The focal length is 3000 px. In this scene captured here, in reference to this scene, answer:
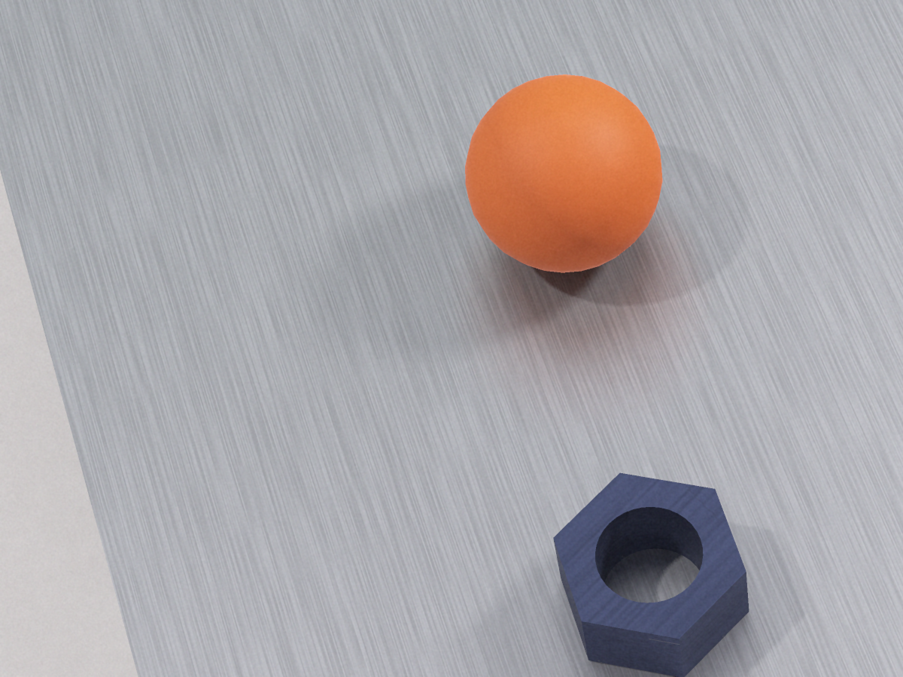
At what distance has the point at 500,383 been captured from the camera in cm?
60.5

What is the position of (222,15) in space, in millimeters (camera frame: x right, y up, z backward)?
(-51, 71, -663)

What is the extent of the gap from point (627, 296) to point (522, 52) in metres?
0.068

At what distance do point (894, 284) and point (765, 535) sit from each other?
6.3 centimetres

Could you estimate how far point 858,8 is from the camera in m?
0.644

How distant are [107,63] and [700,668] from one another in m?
0.197

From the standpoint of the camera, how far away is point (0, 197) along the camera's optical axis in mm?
907

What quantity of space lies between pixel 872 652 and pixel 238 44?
200mm

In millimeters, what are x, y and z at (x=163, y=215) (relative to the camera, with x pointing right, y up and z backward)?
(-61, 26, -636)

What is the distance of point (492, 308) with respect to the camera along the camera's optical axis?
2.015 feet

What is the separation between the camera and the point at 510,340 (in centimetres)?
61.0

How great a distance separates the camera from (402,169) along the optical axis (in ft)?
2.084

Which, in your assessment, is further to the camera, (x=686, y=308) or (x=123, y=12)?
(x=123, y=12)

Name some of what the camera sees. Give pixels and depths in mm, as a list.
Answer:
- ball (563,173): 586 mm

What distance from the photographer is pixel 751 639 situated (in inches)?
22.37

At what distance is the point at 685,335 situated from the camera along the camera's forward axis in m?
0.605

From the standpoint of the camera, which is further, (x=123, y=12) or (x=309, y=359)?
(x=123, y=12)
